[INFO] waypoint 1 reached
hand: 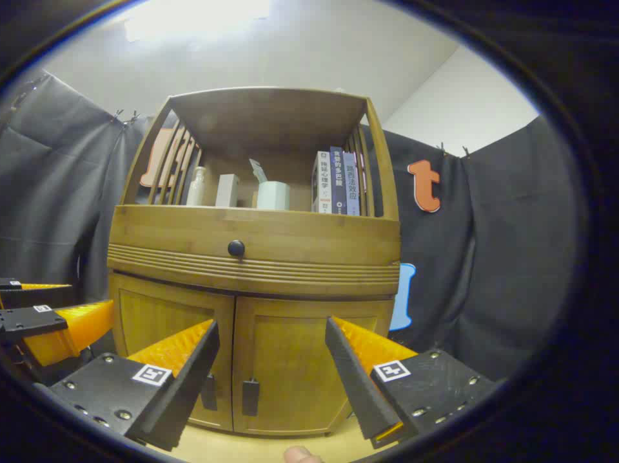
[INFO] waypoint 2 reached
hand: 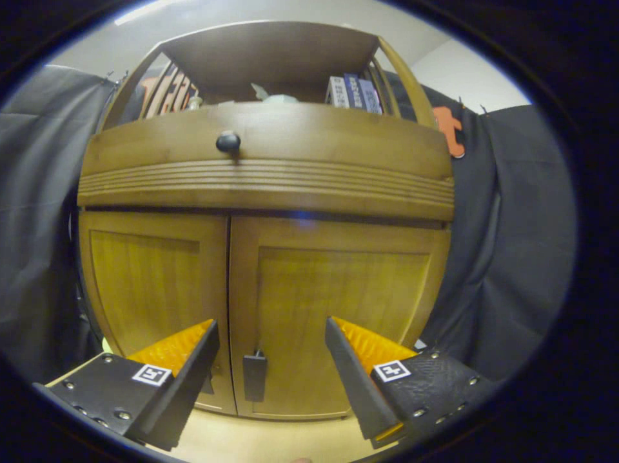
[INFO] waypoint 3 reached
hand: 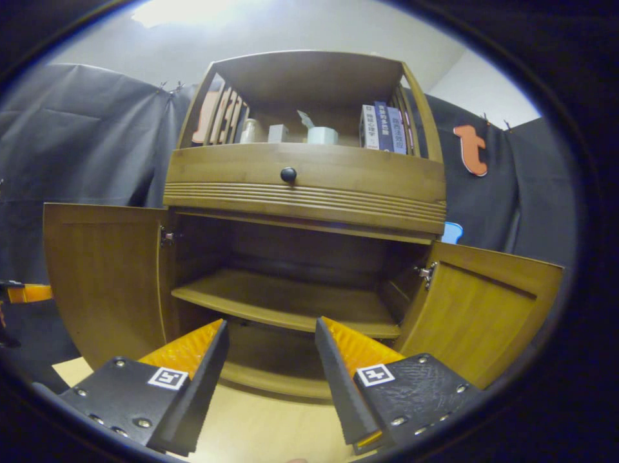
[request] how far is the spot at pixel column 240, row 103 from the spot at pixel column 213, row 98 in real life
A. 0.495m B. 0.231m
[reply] B.
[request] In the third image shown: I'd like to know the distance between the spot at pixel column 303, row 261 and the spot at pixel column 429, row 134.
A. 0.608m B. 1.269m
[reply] A.
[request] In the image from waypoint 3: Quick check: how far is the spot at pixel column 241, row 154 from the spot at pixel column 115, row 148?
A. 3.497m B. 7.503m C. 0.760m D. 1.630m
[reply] C.
